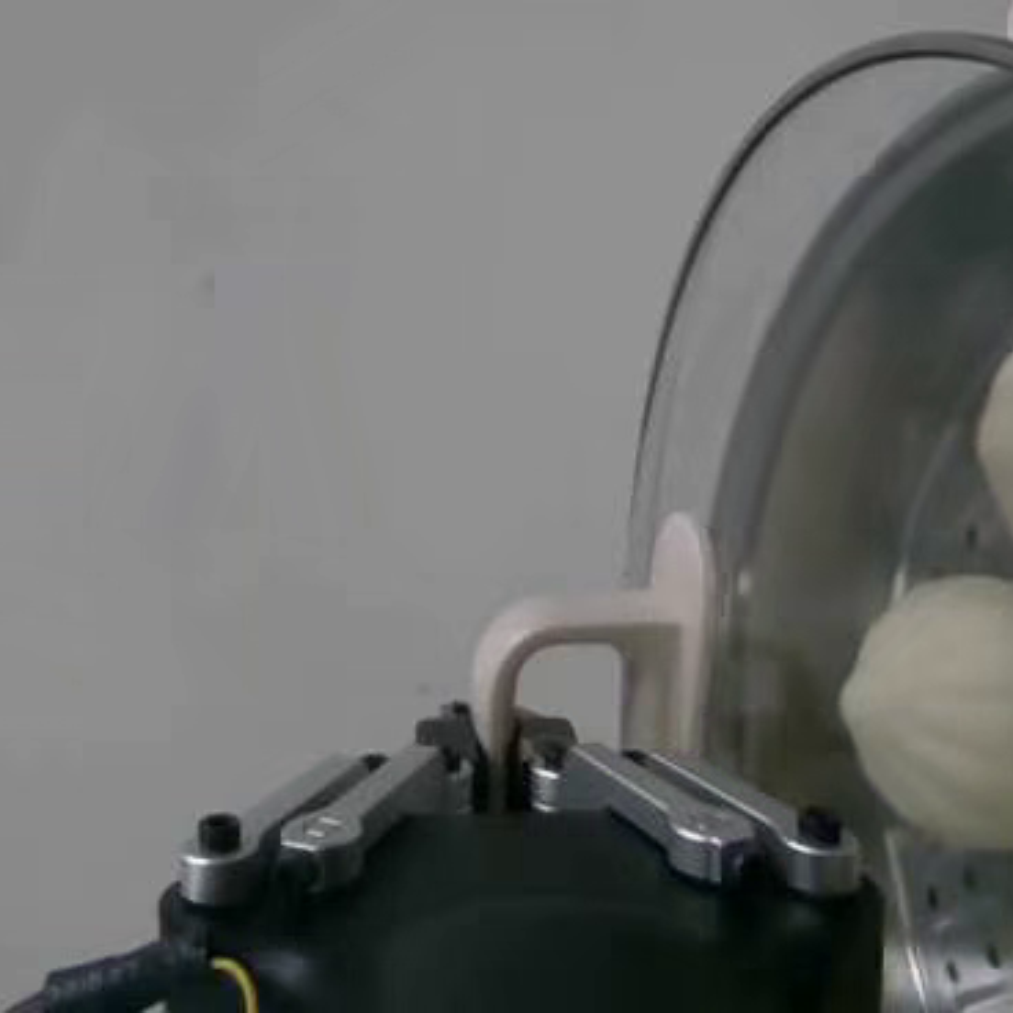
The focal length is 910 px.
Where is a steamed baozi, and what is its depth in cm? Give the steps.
Position in the image: (967, 711)
Edge pixels: (964, 576), (964, 846)
Apparent span = 846 - 576 = 270 px
True span ≈ 7.5 cm
Distance from the camera = focal length × true span / apparent span = 910 × 7.5 / 270 = 25.3 cm
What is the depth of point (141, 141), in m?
0.51
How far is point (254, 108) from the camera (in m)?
0.50
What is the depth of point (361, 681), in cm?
54.0
